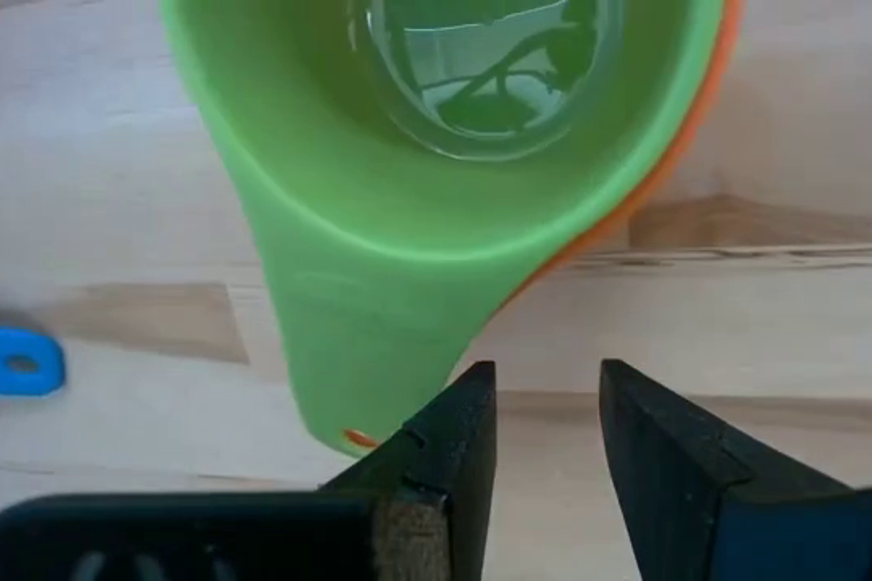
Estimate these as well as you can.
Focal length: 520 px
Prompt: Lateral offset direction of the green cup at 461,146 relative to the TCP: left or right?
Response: Left

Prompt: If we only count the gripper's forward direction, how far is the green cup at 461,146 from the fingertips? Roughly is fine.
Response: 3 centimeters

